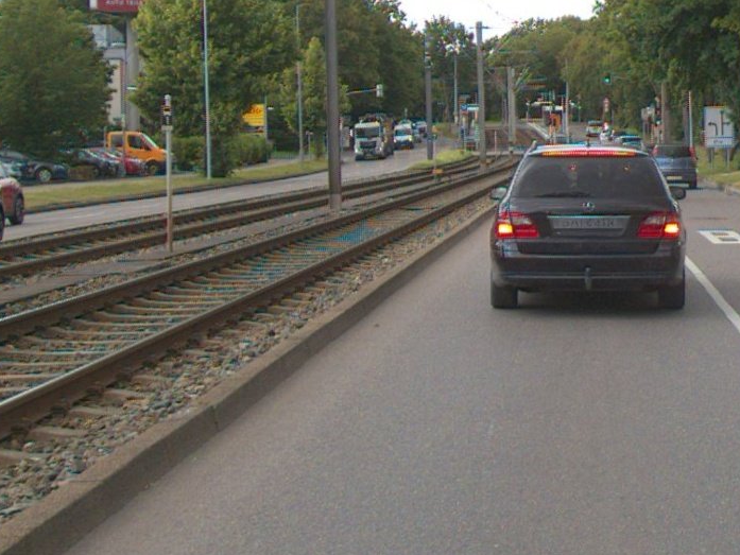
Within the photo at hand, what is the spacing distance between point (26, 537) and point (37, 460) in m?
2.25

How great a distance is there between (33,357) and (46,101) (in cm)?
6682

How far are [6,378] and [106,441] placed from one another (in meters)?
3.35

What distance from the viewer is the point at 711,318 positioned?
597 inches

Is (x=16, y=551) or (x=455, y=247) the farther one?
(x=455, y=247)

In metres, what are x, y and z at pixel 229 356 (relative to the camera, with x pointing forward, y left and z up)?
(11.89, 0.92, -0.50)

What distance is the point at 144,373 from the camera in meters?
11.4

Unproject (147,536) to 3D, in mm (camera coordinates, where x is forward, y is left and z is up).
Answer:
(7081, 864, -971)

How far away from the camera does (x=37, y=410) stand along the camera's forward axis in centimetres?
937

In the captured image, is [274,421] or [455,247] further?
[455,247]

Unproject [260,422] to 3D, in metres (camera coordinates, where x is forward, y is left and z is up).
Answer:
(9.80, 0.59, -0.76)

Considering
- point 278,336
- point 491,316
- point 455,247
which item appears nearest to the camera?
point 278,336

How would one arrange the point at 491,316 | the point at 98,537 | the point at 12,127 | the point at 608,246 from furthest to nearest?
the point at 12,127 → the point at 491,316 → the point at 608,246 → the point at 98,537

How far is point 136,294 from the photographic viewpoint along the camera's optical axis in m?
17.2

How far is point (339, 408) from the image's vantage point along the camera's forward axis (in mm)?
10349

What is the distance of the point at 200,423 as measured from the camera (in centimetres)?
887

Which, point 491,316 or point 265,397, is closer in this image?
point 265,397

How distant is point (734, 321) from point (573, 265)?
1.62m

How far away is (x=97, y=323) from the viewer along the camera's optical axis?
50.6 ft

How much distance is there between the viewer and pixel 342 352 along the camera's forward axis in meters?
13.0

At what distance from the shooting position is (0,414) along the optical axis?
10.3 meters

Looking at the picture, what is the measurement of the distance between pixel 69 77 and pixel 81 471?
7013cm

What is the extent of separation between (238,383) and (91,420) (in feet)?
3.59
